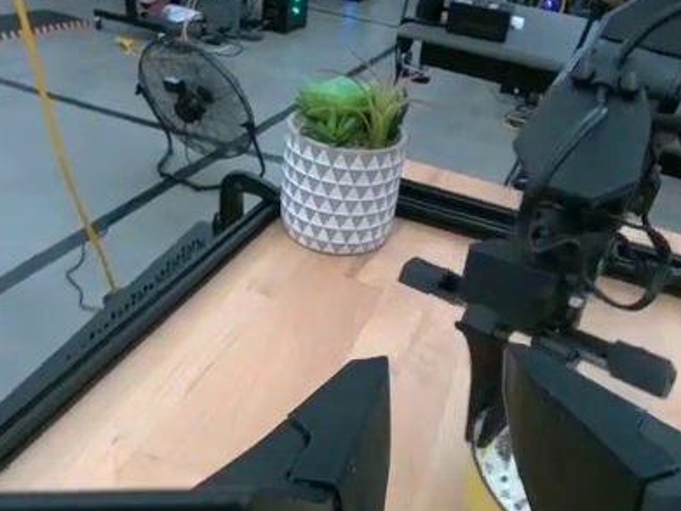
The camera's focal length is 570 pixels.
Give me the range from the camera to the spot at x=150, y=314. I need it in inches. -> From the lens, the spot at x=150, y=314 is about 19.3in away.
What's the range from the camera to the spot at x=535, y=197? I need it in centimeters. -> The distance from the camera to the spot at x=535, y=197 is 28.2cm.
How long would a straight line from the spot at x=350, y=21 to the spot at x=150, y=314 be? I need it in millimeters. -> In the real scene, the spot at x=350, y=21 and the spot at x=150, y=314 are separated by 5179mm, point to point.
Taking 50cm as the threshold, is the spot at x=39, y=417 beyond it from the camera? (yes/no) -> No.
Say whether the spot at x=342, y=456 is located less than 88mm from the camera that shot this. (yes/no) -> Yes.
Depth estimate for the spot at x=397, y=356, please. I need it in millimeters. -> Looking through the camera, the spot at x=397, y=356 is about 501mm away.
